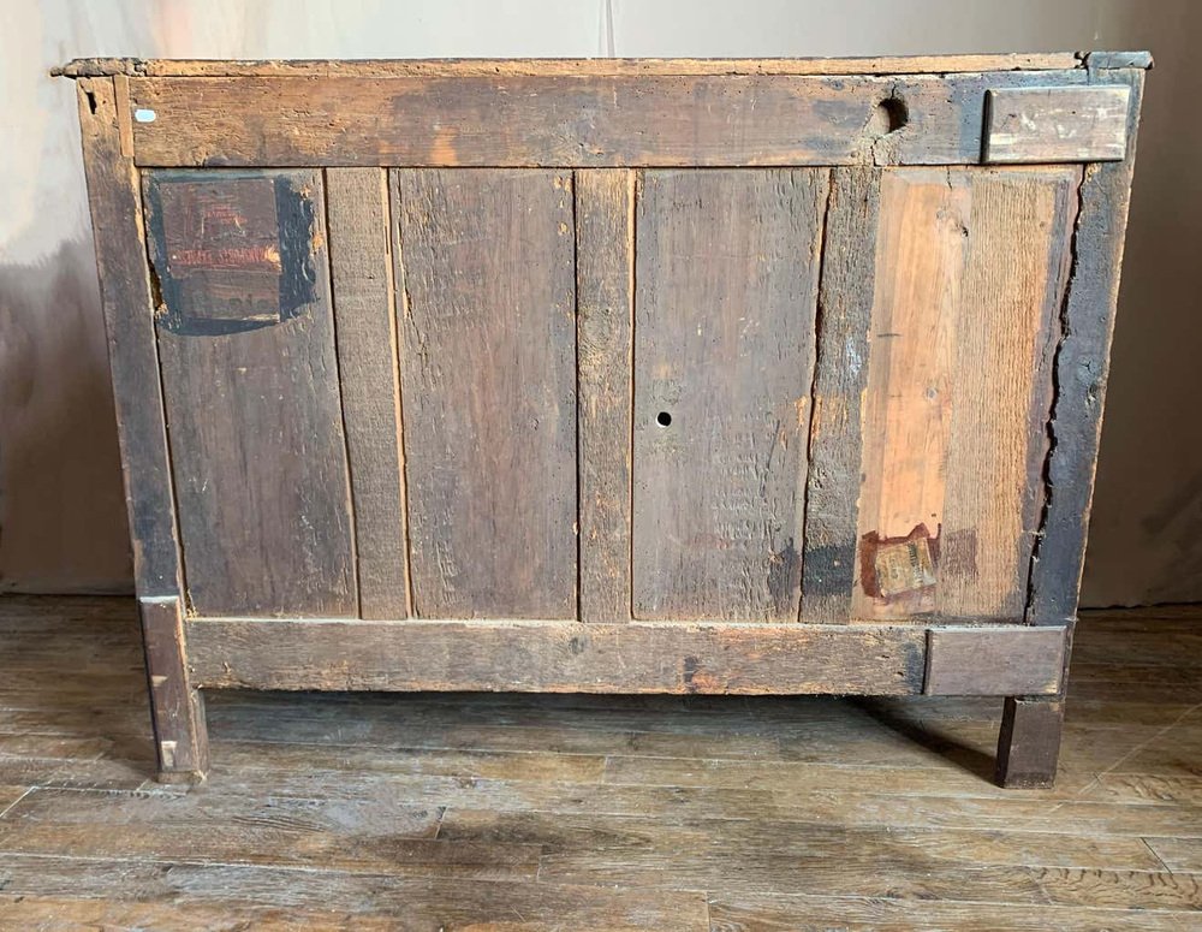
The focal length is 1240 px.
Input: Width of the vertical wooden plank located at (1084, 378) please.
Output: 0.06m
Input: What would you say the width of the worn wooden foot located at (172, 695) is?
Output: 0.06m
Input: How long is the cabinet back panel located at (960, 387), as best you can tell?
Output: 0.54m
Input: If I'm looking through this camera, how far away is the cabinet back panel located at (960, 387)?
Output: 1.52m
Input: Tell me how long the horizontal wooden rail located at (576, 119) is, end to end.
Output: 1.12m
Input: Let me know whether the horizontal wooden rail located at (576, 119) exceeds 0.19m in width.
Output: no
